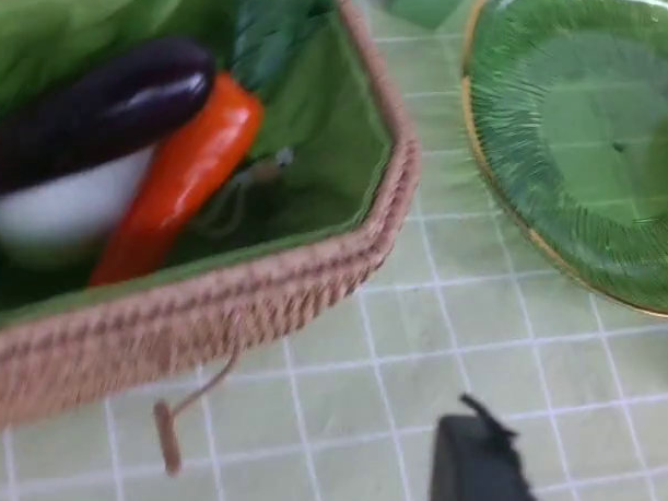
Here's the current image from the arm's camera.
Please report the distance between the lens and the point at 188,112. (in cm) 40.2 cm.
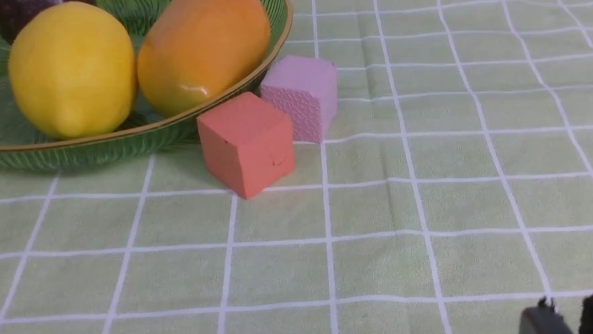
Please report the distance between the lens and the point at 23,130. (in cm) 37.9 cm.
